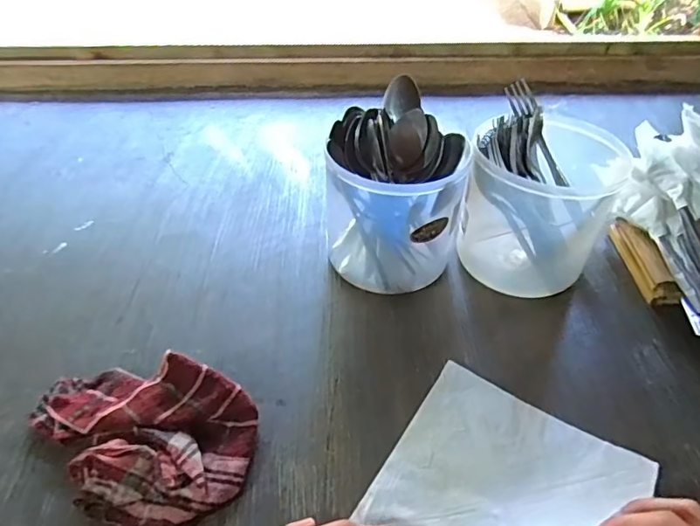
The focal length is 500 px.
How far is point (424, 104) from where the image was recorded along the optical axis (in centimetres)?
87.7

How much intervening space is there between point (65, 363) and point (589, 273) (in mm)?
538

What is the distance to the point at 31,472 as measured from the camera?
1.247 feet

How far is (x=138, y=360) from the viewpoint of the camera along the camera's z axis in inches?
18.12

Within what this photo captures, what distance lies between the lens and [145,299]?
1.700ft

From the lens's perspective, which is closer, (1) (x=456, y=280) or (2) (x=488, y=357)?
(2) (x=488, y=357)

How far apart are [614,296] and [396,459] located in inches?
11.85

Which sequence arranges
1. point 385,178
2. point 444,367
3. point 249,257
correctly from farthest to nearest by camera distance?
point 249,257, point 385,178, point 444,367

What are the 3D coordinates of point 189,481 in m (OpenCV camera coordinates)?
(-0.113, 0.153, 0.354)

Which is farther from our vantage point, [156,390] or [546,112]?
[546,112]

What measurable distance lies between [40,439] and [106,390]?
56mm

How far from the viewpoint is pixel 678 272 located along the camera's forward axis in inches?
19.28

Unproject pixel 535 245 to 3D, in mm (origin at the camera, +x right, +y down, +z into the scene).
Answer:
(189, -18, 513)

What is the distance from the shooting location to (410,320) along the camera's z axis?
499 millimetres

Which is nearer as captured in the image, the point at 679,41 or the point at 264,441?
the point at 264,441

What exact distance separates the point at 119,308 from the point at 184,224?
143 millimetres

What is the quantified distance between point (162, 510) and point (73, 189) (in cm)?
47.6

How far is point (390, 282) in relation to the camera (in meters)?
0.515

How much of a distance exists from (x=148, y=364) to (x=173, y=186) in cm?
29.2

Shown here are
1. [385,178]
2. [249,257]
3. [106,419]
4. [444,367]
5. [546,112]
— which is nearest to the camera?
[106,419]

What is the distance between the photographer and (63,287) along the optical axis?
21.00 inches

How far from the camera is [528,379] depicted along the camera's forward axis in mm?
446

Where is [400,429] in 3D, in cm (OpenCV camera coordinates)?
(4.1, 13.6, 41.0)
